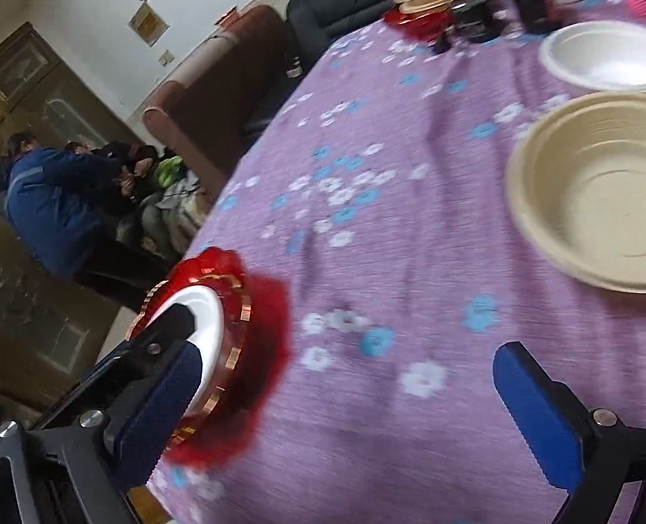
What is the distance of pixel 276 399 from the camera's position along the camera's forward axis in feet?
0.758

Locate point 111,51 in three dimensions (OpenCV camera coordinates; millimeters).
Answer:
(-1799, -1701, 2143)

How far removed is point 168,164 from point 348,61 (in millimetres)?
1966

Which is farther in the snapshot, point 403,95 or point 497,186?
point 403,95

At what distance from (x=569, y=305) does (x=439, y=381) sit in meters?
0.085

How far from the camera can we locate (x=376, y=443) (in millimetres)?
181

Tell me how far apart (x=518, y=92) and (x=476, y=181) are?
0.117 metres

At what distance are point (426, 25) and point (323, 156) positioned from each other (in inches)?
10.35

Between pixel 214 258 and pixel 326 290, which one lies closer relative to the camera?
pixel 326 290

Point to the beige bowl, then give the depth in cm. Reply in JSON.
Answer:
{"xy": [622, 190], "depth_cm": 16.2}

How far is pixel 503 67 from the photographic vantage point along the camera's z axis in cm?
29.6

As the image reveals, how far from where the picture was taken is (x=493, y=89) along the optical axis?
0.939 ft

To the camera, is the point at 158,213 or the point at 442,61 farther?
the point at 158,213

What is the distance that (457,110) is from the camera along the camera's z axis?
1.001 ft

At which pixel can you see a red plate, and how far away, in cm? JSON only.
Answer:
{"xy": [212, 271], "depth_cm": 32.7}

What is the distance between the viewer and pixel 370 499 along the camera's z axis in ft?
0.531

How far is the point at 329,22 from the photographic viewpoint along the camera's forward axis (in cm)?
135.1

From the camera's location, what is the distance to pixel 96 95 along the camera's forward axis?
8.384 ft

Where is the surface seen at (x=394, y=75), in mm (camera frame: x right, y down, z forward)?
(97, -259, 431)
